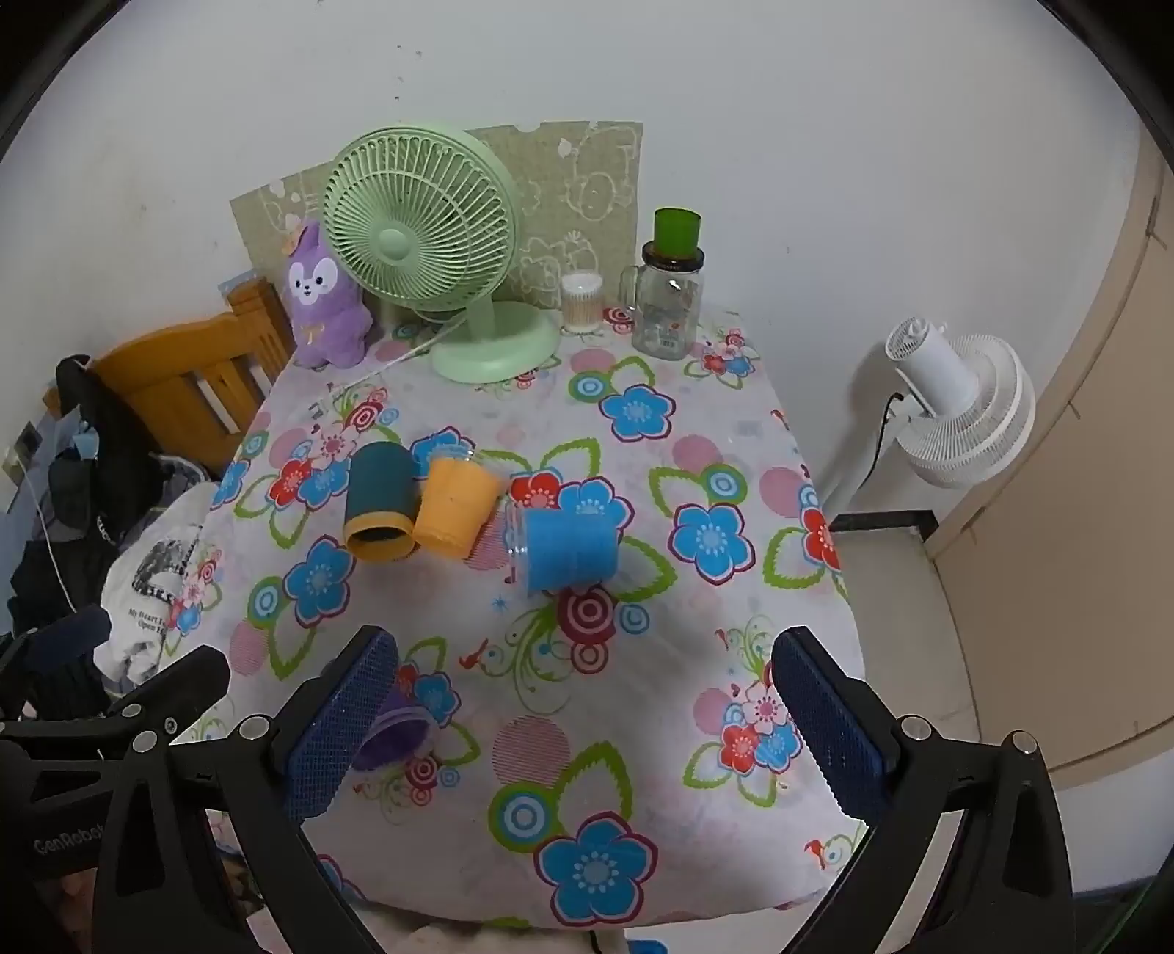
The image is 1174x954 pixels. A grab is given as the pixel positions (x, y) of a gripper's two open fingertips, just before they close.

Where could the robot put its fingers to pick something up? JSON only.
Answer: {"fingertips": [[560, 504], [577, 596]]}

